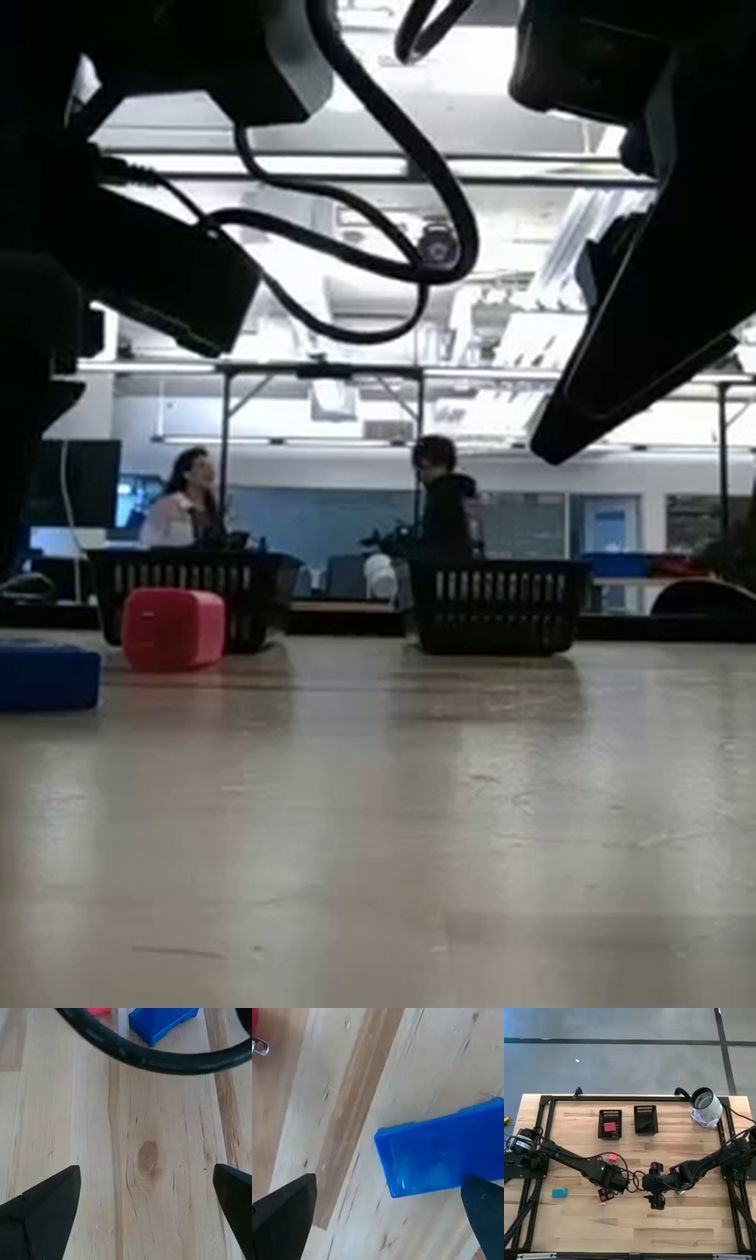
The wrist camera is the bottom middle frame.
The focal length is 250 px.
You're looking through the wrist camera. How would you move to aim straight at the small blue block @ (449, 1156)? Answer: 2.8 centimeters to the right and 1.3 centimeters up.
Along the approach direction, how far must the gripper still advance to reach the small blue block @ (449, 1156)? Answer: 0.6 centimeters.
